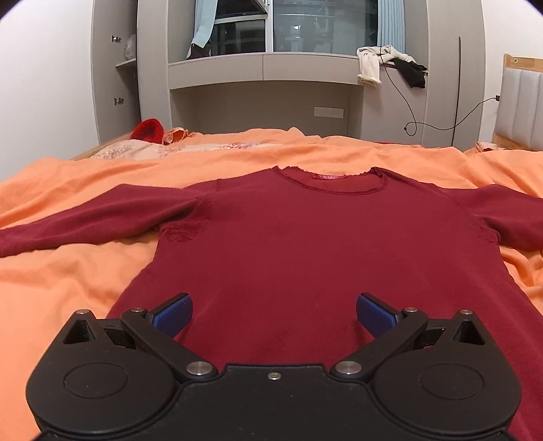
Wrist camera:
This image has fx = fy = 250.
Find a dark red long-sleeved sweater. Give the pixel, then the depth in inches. (305, 244), 9.8 inches
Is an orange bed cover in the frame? yes
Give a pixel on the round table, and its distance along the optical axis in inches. I can't spot any round table.
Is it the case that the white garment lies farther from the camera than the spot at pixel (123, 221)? yes
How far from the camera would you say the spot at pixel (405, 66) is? Estimated at 49.5 inches.
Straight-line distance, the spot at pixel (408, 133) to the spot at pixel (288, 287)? 69.0 inches or so.
